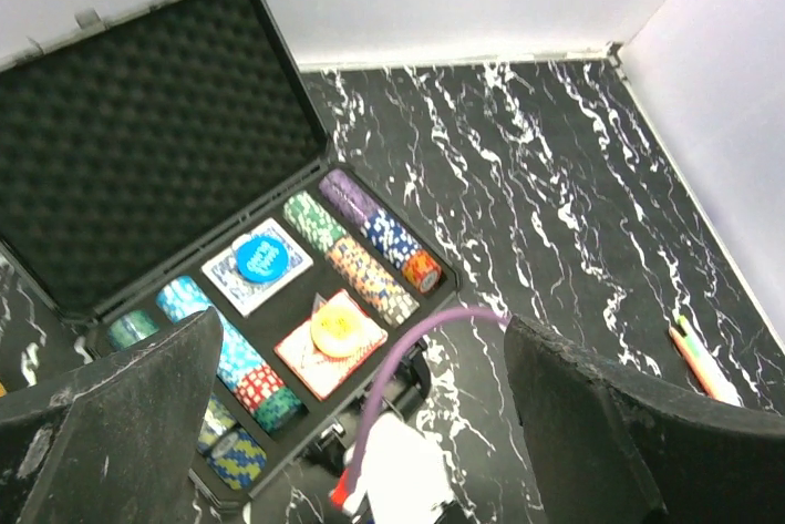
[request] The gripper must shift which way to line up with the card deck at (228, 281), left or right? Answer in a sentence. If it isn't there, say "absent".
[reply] In this image, the card deck at (228, 281) sits on the gripper's left.
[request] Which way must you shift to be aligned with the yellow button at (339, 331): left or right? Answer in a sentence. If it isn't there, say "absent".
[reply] The lateral correction needed for the yellow button at (339, 331) is to the left.
